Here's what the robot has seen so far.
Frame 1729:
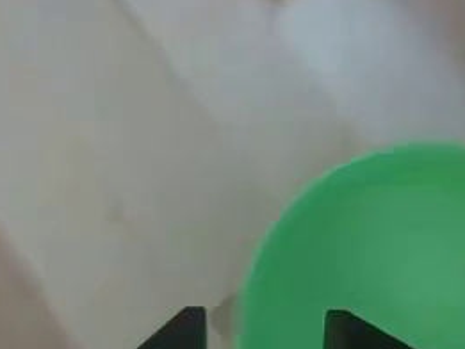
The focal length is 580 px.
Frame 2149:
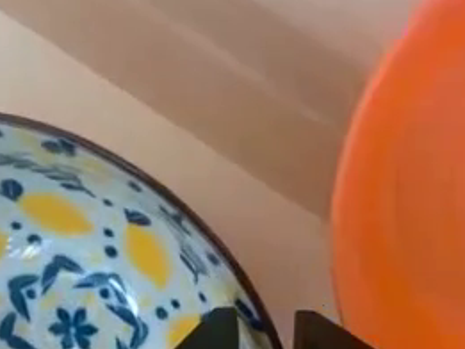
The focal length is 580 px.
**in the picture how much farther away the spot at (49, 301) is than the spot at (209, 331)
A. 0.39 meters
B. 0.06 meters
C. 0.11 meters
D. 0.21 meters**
B.

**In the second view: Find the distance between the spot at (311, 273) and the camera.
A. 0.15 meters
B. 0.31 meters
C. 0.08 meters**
A.

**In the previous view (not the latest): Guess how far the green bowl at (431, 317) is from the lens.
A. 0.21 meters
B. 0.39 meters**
A.

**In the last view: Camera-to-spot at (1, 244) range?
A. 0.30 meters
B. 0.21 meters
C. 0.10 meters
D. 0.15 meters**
D.

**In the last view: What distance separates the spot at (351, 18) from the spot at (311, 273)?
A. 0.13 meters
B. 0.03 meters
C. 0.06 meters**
C.

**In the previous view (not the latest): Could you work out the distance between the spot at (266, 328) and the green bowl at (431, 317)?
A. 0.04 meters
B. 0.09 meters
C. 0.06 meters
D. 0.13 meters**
C.

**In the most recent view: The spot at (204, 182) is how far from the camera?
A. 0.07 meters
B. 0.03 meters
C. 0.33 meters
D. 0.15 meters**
D.

